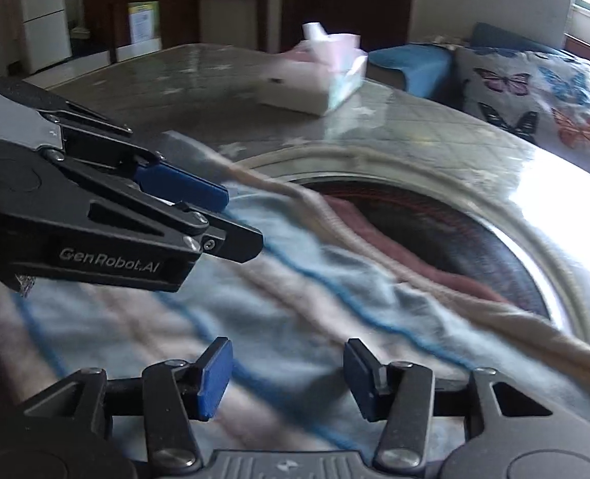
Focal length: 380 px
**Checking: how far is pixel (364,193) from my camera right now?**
Pixel (364,193) sits about 28.6 centimetres away.

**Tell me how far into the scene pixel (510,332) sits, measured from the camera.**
17.7 centimetres or so.

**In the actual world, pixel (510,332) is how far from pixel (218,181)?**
Just about 20.6 centimetres.

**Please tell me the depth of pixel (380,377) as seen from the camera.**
Its depth is about 9.6 centimetres.

